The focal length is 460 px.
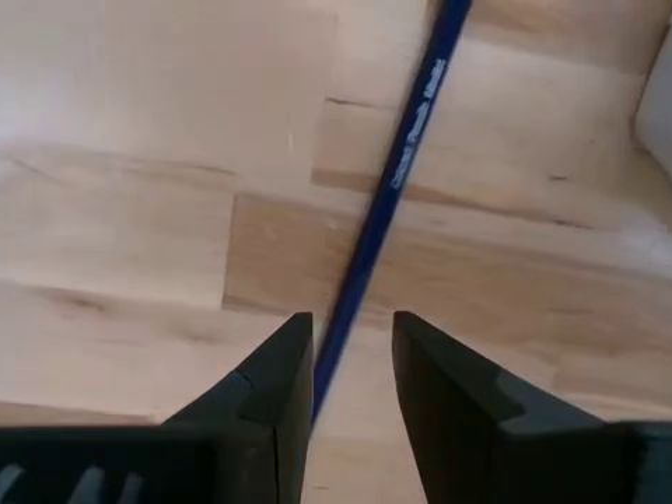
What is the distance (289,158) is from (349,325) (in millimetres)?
57

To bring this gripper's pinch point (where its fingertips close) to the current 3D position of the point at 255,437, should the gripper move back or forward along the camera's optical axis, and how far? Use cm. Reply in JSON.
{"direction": "back", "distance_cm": 6.2}

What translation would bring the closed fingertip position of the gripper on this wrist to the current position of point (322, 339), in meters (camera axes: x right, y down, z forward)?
(-0.010, 0.011, 0.043)

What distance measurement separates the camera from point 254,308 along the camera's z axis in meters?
0.147

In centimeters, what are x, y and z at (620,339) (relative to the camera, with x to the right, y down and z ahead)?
(9.9, 3.0, 16.1)

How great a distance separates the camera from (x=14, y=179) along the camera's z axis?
0.130 metres

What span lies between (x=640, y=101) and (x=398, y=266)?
8.6cm

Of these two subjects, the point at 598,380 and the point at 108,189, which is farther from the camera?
the point at 598,380

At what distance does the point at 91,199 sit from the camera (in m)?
0.133

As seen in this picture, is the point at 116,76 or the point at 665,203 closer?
the point at 116,76

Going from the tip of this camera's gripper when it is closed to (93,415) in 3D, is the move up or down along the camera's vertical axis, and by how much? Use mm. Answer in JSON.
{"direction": "down", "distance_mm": 39}

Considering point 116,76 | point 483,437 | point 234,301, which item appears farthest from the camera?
point 234,301

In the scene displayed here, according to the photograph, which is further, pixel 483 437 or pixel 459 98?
pixel 459 98

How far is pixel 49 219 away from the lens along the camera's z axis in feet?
0.439

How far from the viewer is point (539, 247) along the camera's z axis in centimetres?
14.8

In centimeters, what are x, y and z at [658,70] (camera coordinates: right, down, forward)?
(9.3, -5.2, 13.4)

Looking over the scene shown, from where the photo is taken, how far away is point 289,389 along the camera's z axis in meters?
0.067

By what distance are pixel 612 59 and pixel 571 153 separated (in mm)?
27

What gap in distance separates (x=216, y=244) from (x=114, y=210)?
32mm

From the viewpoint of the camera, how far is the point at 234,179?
0.442 ft

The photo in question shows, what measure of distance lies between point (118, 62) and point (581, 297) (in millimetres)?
161

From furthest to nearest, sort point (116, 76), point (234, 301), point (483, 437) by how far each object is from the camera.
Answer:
point (234, 301) → point (116, 76) → point (483, 437)

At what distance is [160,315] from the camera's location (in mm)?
146

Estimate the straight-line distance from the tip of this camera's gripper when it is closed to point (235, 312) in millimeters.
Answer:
54

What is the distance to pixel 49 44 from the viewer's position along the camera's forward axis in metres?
0.120

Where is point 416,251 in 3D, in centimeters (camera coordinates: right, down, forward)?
(2.5, 0.0, 14.6)

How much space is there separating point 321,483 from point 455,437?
118mm
